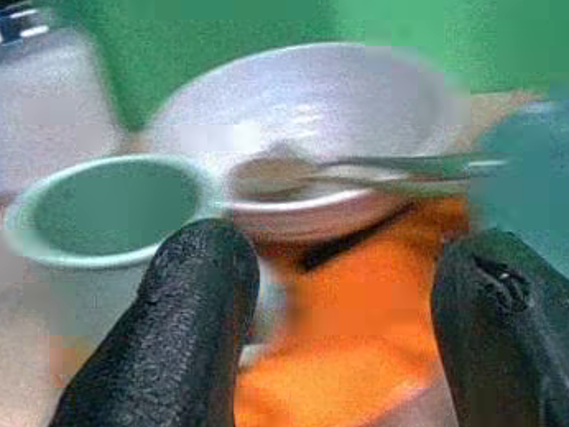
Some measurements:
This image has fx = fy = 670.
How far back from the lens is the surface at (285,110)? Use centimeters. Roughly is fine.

Relative to the camera, the surface at (285,110) sits at a depth of 40 centimeters.

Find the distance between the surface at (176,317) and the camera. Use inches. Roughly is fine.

The surface at (176,317) is at a depth of 3 inches.

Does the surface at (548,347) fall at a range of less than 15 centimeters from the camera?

Yes.

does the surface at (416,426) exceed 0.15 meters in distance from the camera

Yes.

